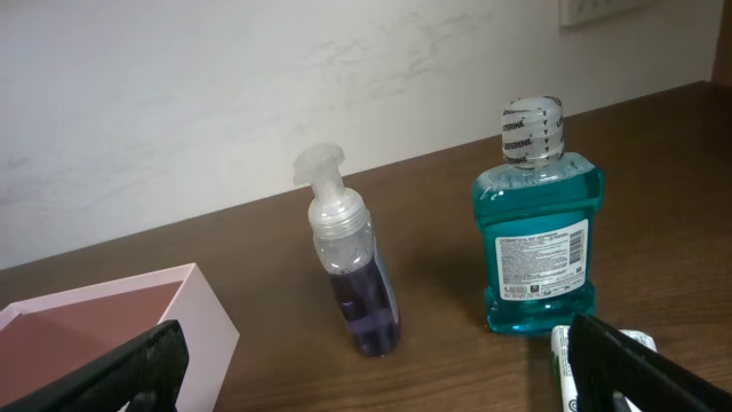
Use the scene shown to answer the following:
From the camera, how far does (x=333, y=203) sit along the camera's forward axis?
0.245 m

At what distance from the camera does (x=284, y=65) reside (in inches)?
21.35

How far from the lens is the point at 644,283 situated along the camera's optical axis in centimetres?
29.2

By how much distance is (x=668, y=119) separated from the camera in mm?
513

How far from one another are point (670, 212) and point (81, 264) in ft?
2.599

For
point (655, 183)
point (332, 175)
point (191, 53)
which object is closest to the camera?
point (332, 175)

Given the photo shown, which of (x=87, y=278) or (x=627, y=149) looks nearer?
(x=627, y=149)

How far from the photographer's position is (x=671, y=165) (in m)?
0.417

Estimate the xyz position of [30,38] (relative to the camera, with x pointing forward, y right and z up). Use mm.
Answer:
(506, -456, 229)

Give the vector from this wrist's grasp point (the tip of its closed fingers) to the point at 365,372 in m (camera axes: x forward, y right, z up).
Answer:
(0.193, 0.002, -0.095)

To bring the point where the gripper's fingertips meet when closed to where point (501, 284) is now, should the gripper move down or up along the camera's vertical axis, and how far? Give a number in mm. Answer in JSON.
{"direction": "down", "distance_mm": 21}

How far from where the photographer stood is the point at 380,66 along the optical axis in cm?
55.2

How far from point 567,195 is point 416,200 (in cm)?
28.6

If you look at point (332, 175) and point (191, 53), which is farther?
point (191, 53)

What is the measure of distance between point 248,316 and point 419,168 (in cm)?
33.3

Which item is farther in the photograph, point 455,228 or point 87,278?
point 87,278

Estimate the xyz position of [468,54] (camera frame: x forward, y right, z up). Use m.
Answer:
(0.551, 0.158, 0.225)

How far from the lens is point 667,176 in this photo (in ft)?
1.316

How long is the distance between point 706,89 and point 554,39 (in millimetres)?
249

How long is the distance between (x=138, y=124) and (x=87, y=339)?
0.342m

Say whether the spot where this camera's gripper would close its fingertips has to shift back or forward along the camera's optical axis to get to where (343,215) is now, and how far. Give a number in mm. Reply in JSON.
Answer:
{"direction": "forward", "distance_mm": 150}

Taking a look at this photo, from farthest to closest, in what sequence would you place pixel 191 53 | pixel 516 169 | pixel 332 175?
pixel 191 53 > pixel 332 175 > pixel 516 169

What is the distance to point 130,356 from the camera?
0.232ft

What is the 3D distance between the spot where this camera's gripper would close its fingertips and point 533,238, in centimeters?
17.2

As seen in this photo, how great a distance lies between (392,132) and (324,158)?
37.5cm

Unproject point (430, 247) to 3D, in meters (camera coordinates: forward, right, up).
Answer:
(0.400, 0.073, -0.046)

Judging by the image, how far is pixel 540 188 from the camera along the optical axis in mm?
213
